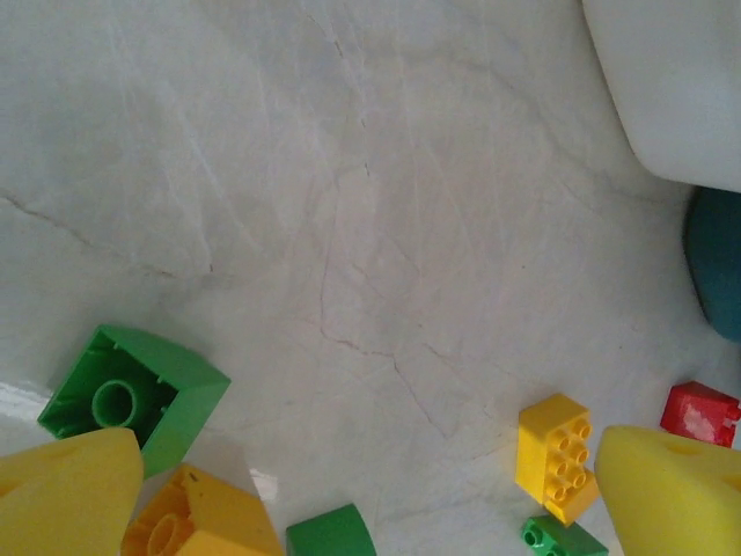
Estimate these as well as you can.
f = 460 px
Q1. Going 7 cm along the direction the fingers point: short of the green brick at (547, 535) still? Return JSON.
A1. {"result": true}

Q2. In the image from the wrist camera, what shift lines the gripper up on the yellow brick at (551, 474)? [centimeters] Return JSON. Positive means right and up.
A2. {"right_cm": 9.7, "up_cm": -12.2}

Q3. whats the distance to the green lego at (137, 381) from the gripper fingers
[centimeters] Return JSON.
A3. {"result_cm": 7.5}

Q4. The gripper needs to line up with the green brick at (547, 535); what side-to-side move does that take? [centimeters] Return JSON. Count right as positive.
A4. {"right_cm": 10.6}

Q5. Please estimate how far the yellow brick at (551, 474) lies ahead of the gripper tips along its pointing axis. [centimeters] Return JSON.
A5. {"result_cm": 9.8}

